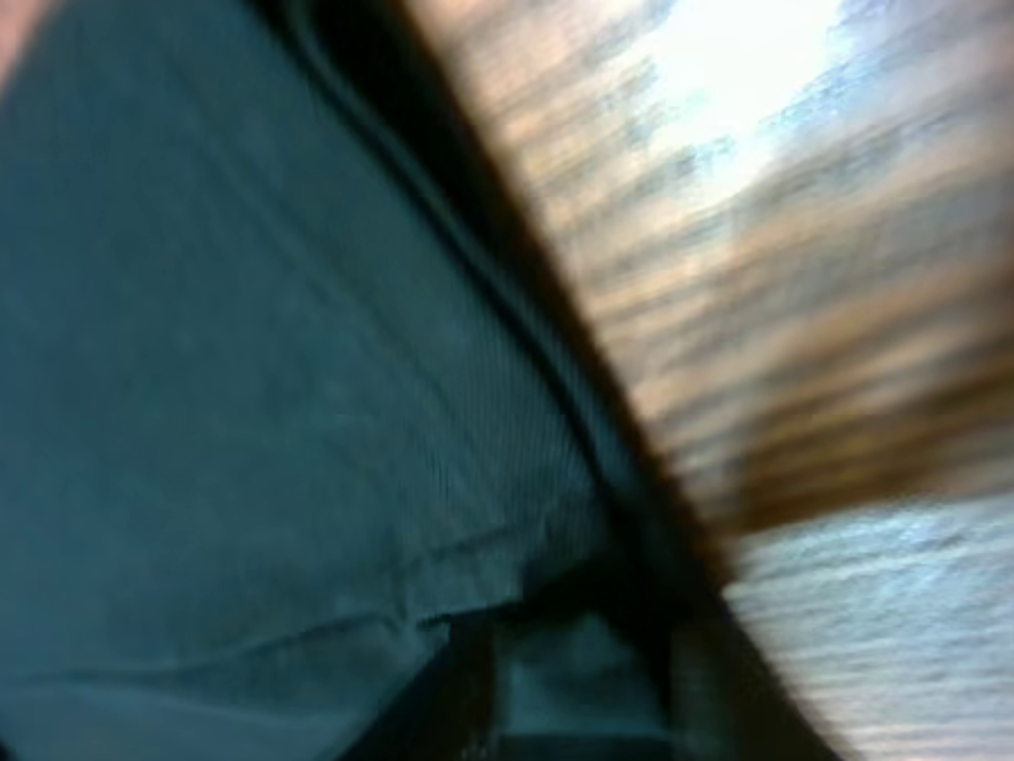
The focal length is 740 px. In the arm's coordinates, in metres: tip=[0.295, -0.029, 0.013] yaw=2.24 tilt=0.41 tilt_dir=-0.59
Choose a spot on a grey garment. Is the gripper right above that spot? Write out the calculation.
Grey garment: at (229, 465)
Where the gripper would land: (638, 553)
Error right in the image ~ -0.084 m
Error up in the image ~ -0.009 m, ignoring height (the point only appears above the landing spot because of the viewpoint)
Image right, in the arm's axes = (cos(yaw), sin(yaw)) = (cos(2.24), sin(2.24)) = (-0.620, 0.784)
Image up, in the arm's axes = (-sin(yaw), cos(yaw)) = (-0.784, -0.620)
Move = error right * image right + error up * image up = -0.084 * (-0.620, 0.784) + (-0.009) * (-0.784, -0.620) = (0.059, -0.060) m
Goal = tip + move = (0.295, -0.029) + (0.059, -0.060) = (0.354, -0.089) m
Length of the move = sqrt(0.059**2 + (-0.060)**2) = 0.084 m
Lined up (within 0.02 m)? 0.084 >= 0.02, so no
